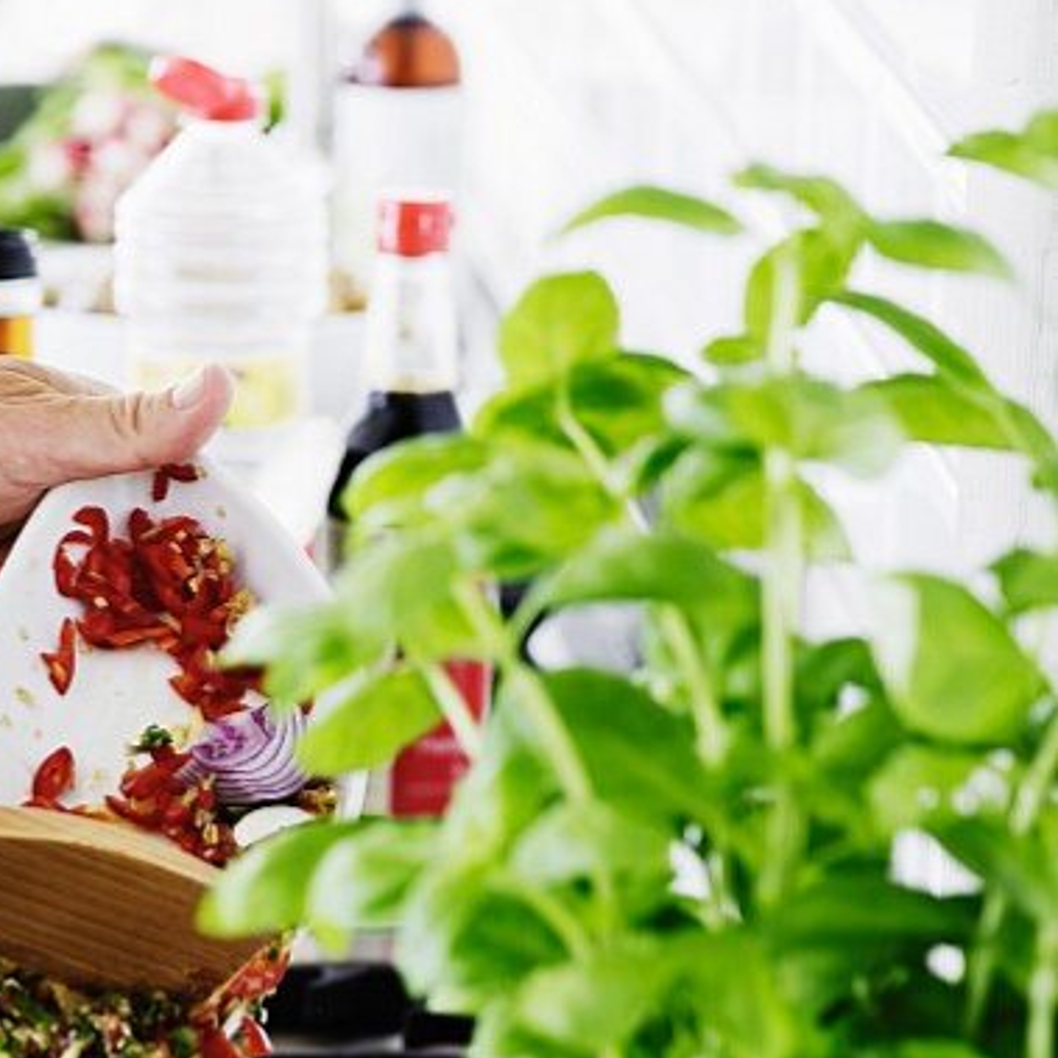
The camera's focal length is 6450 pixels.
Input: Looking at this photo, what's the depth of the glass bottle @ (400, 420)?
Options: 2.53m | 1.39m | 8.41m | 4.61m
Output: 2.53m
Input: how long the glass bottle @ (400, 420) in real life
Options: 0.17m | 0.24m
Output: 0.24m
